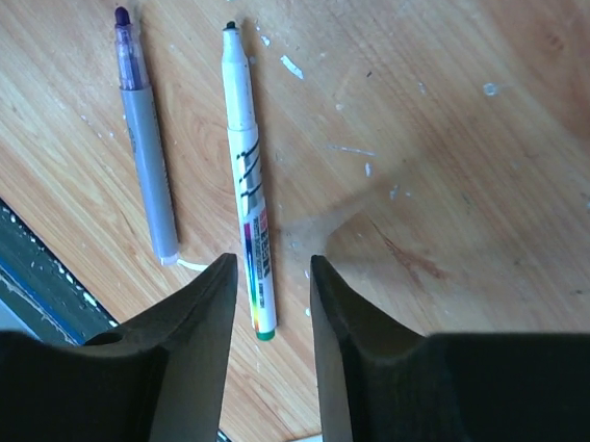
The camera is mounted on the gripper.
From the viewpoint, the spot at pixel 368,234 is farther than the spot at pixel 391,41 by approximately 3.5 cm.
Of the two, the spot at pixel 384,241 and the spot at pixel 526,137, the farther is the spot at pixel 384,241.
The depth at the spot at pixel 432,311 is 14.3 cm.
Of the spot at pixel 503,113 and the spot at pixel 222,342, the camera is closer to the spot at pixel 503,113.
Between the spot at pixel 391,41 and the spot at pixel 526,137, the distance is 4.2 cm.
Straight-line distance, the spot at pixel 503,113 to the spot at pixel 222,342: 10.0 cm.
